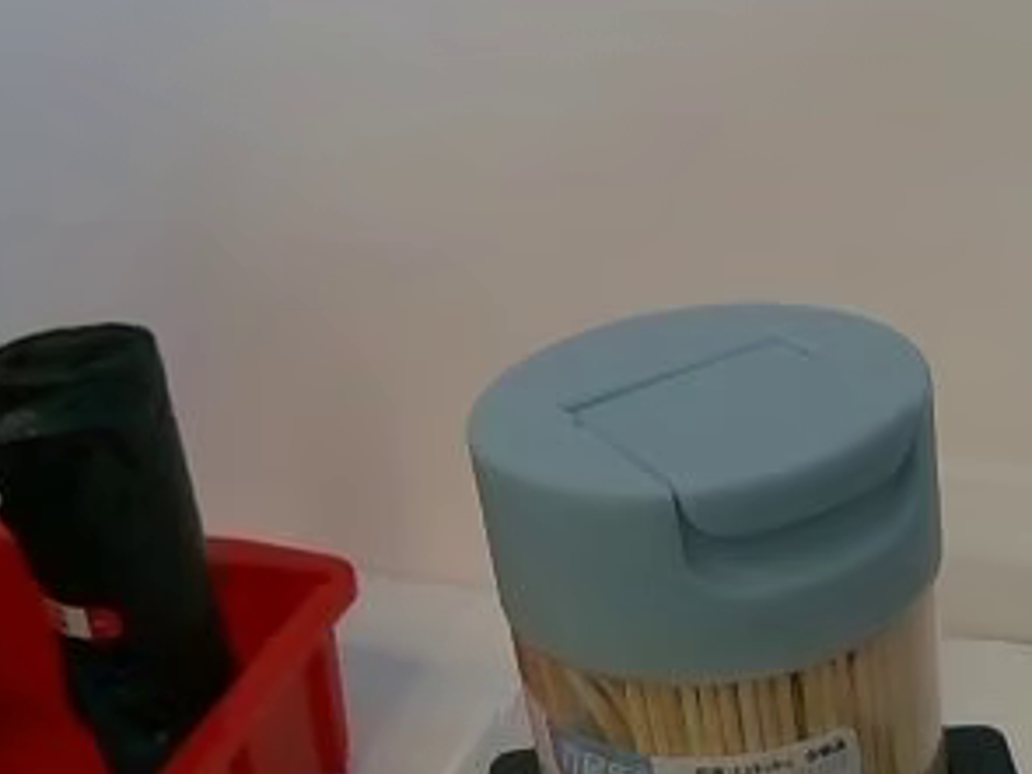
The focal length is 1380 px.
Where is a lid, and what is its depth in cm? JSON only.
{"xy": [704, 481], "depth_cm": 11.9}
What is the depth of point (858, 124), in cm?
44.0
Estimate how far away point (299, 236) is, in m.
0.503
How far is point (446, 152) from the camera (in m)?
0.477
